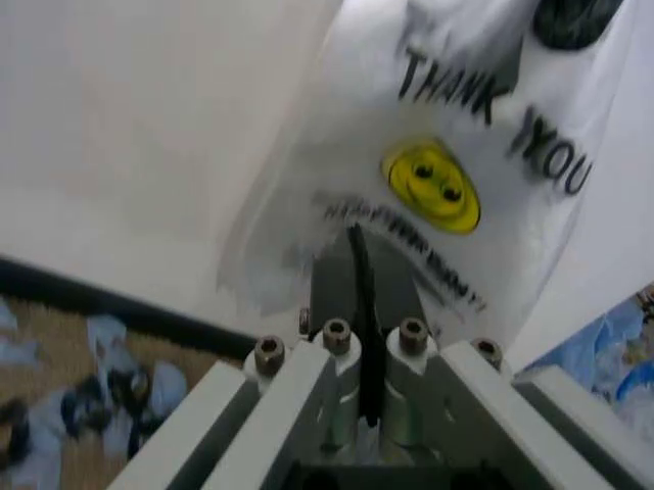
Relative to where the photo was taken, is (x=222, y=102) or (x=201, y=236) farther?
(x=201, y=236)

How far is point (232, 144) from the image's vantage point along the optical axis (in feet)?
1.11

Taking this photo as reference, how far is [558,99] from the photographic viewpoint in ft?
0.96

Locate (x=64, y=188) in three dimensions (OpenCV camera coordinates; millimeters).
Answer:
(-274, -48, 347)

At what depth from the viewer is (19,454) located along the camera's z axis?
362 mm

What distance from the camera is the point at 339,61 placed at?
0.791ft

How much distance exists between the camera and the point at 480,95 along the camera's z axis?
0.31m

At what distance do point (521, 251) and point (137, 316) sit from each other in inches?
19.53

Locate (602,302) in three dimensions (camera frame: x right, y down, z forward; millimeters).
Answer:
(494, 72, 586)

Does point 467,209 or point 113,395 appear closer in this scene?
point 467,209

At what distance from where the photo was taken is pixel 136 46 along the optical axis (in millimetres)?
277

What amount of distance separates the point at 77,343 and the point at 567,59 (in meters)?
0.60

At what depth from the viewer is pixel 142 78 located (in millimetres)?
292

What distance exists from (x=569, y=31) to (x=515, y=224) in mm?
137

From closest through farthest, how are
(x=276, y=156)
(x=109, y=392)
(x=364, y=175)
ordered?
(x=276, y=156)
(x=364, y=175)
(x=109, y=392)

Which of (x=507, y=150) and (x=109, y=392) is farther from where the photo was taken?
(x=109, y=392)

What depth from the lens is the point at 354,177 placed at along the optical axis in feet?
1.10

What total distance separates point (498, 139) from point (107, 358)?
51.2 cm

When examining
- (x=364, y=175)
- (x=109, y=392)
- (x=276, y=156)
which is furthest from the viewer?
(x=109, y=392)

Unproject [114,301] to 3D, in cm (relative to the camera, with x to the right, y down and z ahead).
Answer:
(-28.7, 5.5, 45.0)

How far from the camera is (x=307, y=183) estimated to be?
12.08 inches

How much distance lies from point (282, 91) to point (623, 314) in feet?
3.75

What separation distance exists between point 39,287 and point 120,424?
166 millimetres
